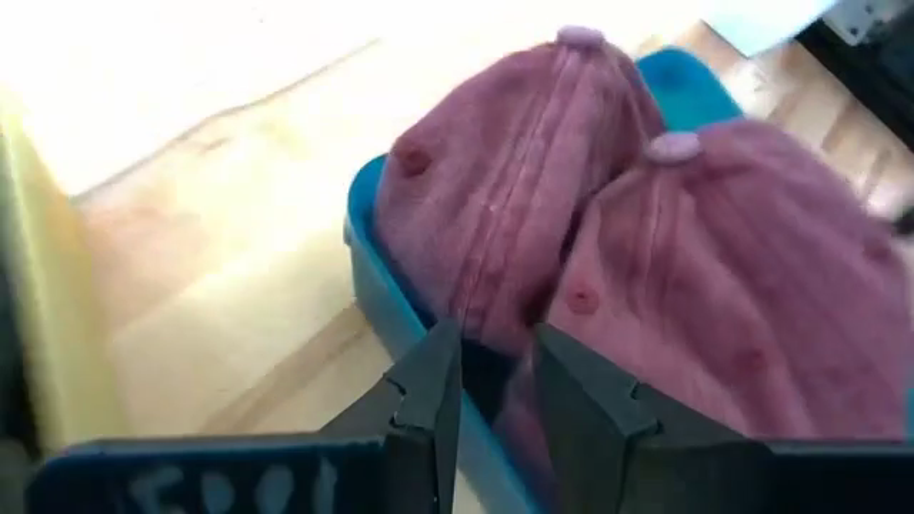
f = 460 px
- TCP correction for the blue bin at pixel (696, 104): right 119 mm; up 50 mm
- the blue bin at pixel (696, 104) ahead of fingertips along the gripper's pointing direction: 171 mm
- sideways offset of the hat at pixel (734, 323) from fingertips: right 73 mm
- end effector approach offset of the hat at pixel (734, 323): 29 mm
